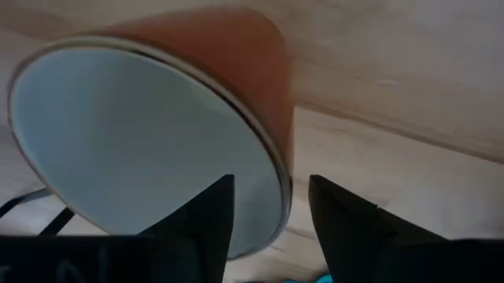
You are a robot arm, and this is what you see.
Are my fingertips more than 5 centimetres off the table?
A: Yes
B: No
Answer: A
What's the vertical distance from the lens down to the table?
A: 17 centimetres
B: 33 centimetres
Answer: A
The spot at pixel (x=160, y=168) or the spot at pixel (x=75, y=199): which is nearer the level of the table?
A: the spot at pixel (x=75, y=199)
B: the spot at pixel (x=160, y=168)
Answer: B
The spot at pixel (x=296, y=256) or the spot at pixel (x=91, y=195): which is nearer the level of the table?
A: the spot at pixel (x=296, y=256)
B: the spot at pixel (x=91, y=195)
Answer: A
